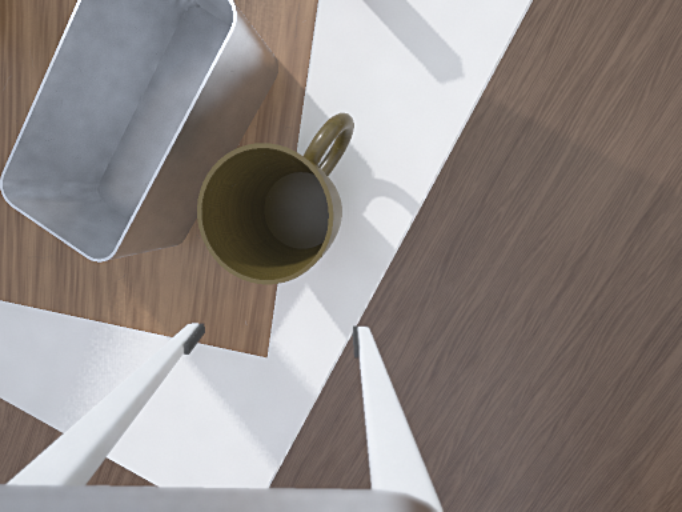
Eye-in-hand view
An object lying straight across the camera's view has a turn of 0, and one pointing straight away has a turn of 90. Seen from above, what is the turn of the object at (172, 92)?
approx. 57 degrees
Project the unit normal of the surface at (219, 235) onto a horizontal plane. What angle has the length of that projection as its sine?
approx. 89 degrees
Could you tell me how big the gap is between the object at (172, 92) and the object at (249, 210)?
approx. 3 centimetres
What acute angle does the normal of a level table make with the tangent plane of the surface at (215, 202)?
approx. 1 degree
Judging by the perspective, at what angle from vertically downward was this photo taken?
approx. 11 degrees
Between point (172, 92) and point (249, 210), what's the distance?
approx. 12 centimetres
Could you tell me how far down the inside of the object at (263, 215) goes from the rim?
approx. 9 centimetres
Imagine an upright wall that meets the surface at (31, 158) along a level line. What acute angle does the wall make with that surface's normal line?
approx. 90 degrees
